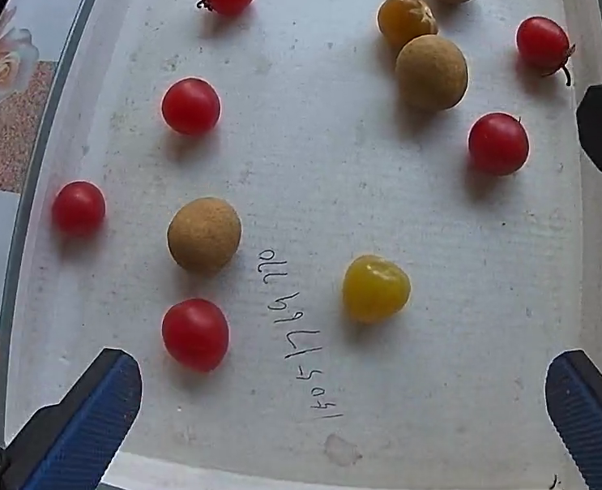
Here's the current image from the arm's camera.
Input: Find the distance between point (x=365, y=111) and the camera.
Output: 18.5cm
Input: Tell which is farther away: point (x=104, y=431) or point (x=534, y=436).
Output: point (x=534, y=436)
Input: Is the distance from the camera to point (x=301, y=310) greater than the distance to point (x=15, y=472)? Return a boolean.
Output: true
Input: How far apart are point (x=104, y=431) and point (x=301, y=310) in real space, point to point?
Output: 9.2cm
